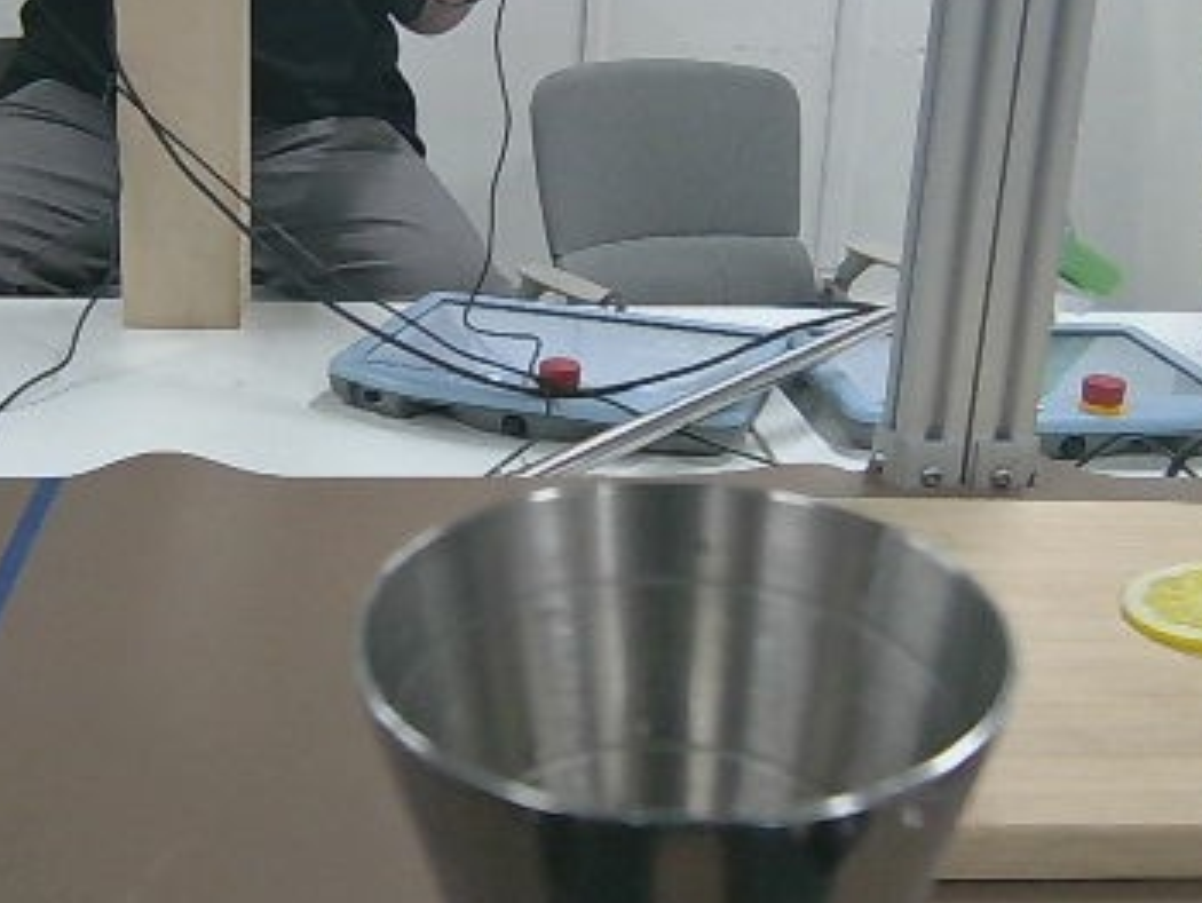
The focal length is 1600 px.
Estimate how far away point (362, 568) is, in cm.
61.6
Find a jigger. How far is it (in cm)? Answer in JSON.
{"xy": [688, 719], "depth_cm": 21.1}
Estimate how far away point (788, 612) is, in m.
0.207
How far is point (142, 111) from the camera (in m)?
1.206
